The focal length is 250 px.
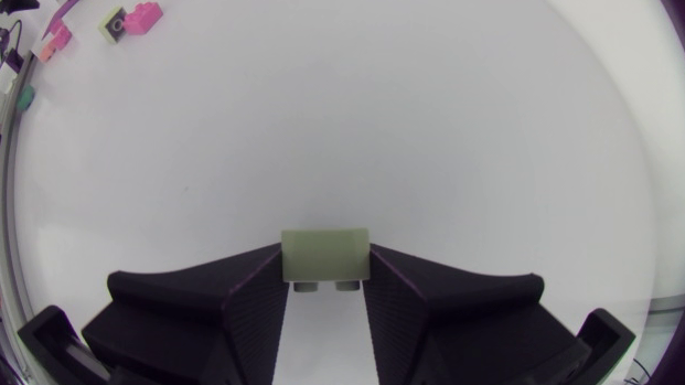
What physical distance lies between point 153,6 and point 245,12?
0.107 m

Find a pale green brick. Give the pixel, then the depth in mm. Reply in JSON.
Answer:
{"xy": [325, 255], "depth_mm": 86}

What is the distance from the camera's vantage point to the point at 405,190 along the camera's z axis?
13.4 centimetres

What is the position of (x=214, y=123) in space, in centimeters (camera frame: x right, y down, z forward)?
(-7.7, -4.1, 13.3)

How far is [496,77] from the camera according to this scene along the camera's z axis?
164mm

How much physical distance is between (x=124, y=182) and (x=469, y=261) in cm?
22.0

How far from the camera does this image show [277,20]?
0.516 ft

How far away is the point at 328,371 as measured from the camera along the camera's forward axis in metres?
0.108

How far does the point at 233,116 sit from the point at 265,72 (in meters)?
0.037

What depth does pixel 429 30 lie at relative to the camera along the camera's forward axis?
0.169 metres

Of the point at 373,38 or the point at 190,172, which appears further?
the point at 373,38

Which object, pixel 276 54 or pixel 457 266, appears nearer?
pixel 457 266

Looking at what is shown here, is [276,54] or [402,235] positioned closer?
[402,235]

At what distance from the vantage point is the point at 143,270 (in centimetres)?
10.8

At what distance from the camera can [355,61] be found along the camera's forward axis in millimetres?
152

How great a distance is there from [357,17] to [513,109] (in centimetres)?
14.4

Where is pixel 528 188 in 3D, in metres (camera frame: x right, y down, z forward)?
(0.133, -0.001, 0.143)

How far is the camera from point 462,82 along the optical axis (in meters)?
0.157
